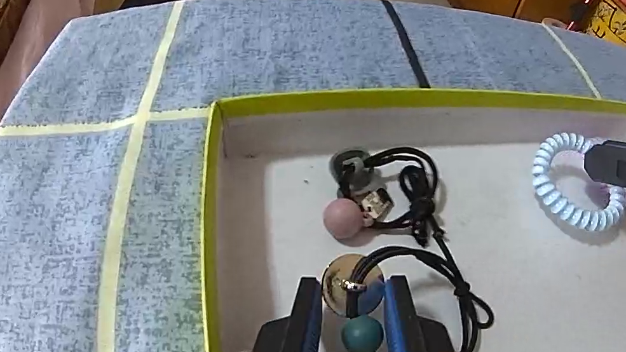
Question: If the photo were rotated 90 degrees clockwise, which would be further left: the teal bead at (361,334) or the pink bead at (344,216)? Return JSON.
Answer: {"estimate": "the teal bead"}

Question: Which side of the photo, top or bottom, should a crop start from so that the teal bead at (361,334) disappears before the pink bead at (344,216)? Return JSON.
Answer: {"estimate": "bottom"}

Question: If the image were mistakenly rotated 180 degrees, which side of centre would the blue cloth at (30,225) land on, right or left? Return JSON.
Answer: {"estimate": "right"}

